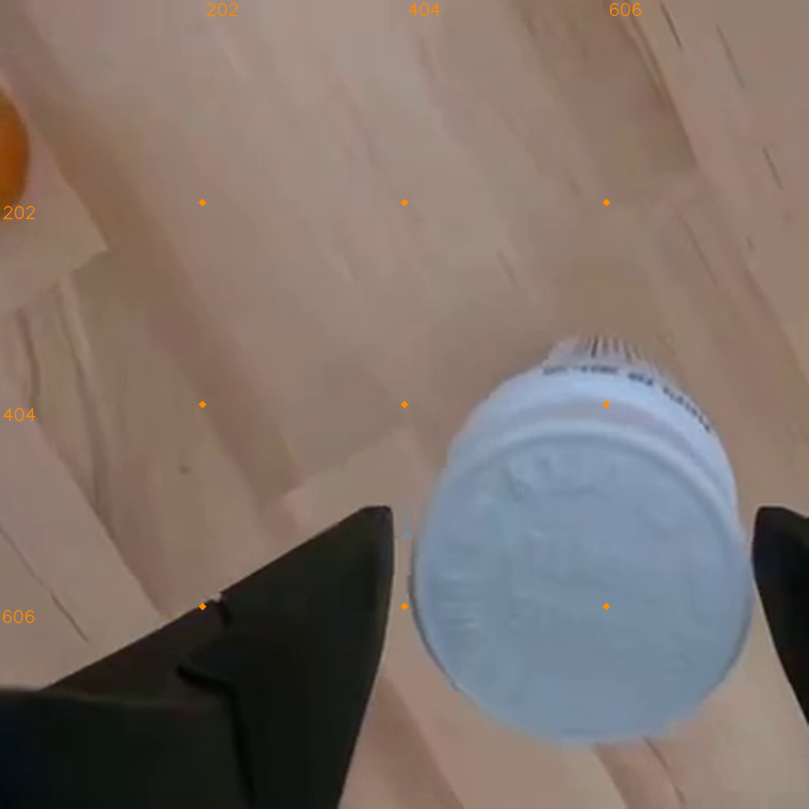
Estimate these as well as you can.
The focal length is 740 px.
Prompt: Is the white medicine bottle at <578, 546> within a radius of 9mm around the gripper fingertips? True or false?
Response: false

